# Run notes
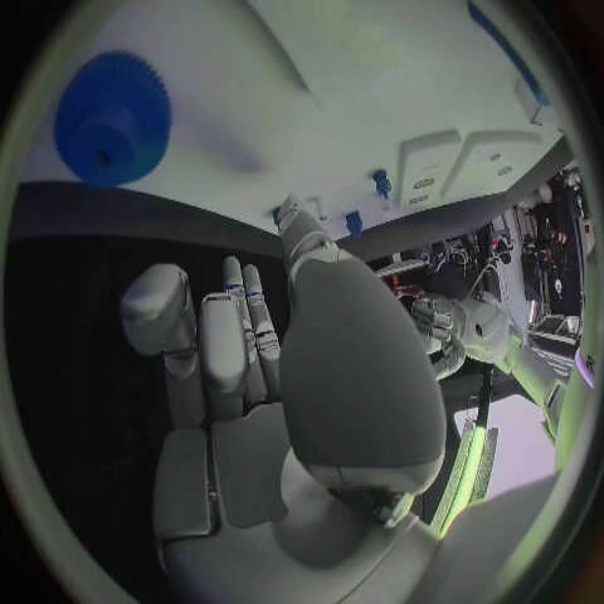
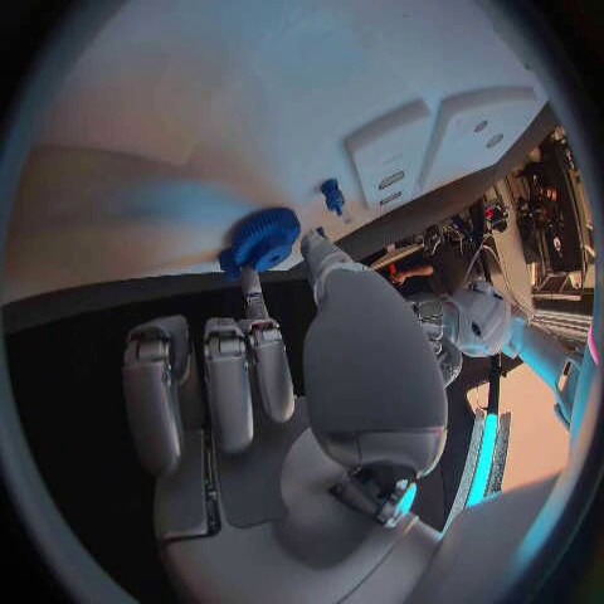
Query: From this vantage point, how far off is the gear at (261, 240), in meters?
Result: Roughly 0.128 m.
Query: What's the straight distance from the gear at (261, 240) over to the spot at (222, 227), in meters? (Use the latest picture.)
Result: 0.031 m or so.
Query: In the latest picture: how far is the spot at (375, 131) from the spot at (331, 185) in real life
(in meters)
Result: About 0.045 m apart.
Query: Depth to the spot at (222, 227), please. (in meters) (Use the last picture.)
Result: I'd say 0.111 m.
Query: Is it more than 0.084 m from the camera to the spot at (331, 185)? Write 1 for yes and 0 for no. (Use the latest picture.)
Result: 1
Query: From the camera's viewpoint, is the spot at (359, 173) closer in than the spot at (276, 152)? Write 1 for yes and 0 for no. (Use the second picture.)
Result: 0
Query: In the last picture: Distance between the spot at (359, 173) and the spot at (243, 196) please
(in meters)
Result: About 0.077 m.
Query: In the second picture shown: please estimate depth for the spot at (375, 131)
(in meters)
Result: It's 0.068 m away.
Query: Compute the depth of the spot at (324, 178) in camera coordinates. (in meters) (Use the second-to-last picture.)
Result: I'd say 0.131 m.
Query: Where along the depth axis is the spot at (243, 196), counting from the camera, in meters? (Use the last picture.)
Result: Around 0.093 m.
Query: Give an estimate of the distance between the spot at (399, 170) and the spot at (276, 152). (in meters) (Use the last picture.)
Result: The distance is about 0.097 m.
